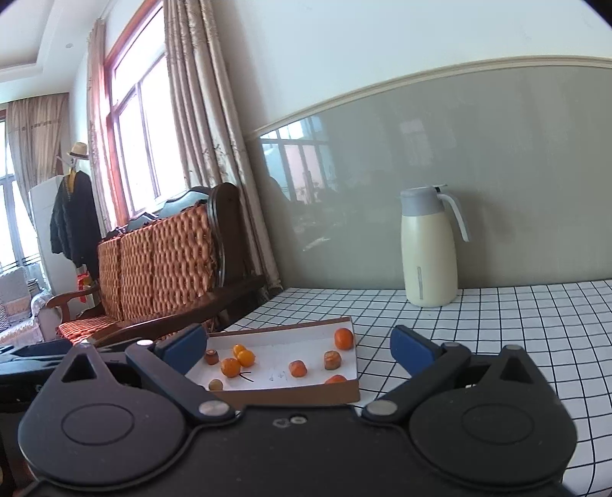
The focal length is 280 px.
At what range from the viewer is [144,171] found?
5.312 ft

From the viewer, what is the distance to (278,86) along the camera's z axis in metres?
0.831

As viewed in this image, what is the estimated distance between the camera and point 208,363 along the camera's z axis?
1.854 ft

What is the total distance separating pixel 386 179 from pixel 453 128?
22.9 centimetres

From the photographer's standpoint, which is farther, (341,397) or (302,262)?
(302,262)

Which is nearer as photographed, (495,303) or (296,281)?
(495,303)

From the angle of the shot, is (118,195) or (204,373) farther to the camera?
(118,195)

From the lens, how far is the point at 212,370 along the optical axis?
0.545 meters

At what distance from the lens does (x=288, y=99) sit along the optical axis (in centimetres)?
82.6

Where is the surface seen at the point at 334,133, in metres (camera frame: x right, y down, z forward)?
(0.100, -0.365, 0.763)

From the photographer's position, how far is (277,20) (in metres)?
0.745

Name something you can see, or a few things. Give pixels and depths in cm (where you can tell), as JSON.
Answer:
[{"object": "shallow brown cardboard tray", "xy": [291, 396], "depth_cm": 39.0}, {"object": "cream thermos jug", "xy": [430, 248], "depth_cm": 57.1}, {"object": "brown fruit", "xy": [211, 357]}]

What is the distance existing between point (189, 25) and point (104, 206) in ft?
4.741

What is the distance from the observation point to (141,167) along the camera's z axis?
1640 mm

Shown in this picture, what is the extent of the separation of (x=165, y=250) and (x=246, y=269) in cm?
37.8

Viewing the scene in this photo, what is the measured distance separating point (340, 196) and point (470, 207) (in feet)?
1.212

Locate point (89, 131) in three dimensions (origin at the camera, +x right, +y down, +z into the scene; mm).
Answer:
(-1678, -1031, 1653)

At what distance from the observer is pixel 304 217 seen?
0.905 metres
